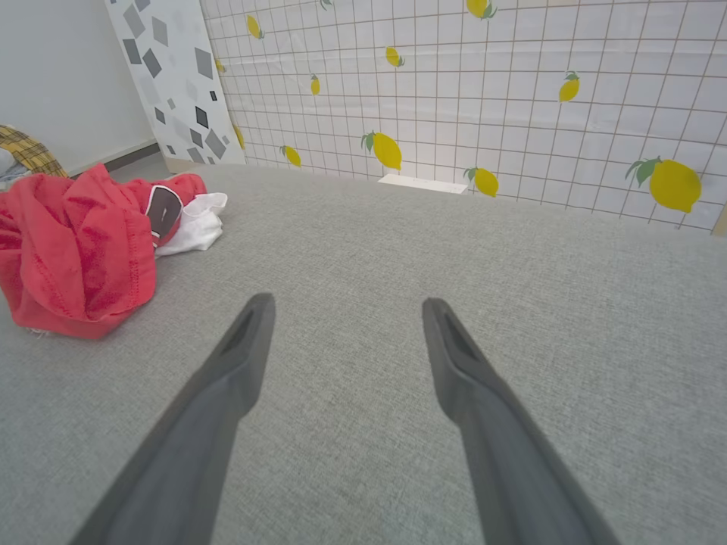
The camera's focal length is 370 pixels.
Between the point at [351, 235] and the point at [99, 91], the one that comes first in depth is the point at [351, 235].
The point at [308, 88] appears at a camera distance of 0.980 m.
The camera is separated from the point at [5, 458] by 0.186 m.
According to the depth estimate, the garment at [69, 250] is 0.237 m from the camera.
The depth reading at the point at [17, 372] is 0.233 m.
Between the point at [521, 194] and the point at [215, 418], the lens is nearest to the point at [215, 418].
